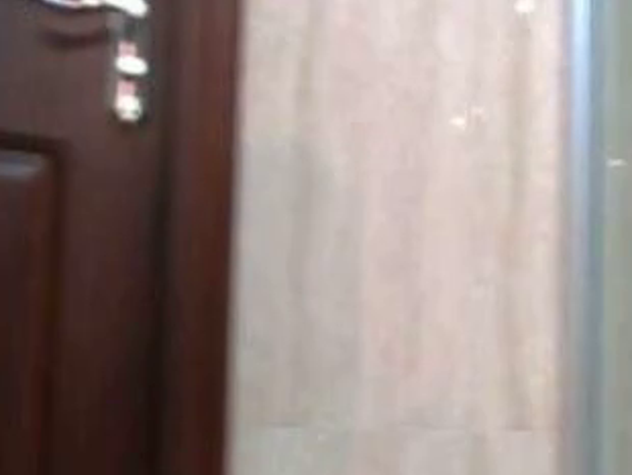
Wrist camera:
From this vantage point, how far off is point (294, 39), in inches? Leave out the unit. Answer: 35.5
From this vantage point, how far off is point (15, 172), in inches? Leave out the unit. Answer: 34.1
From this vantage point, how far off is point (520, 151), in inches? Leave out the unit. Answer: 40.1
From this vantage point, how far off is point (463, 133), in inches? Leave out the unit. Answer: 38.7
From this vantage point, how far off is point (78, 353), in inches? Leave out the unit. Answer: 34.2
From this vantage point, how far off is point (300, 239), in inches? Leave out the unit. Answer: 34.5
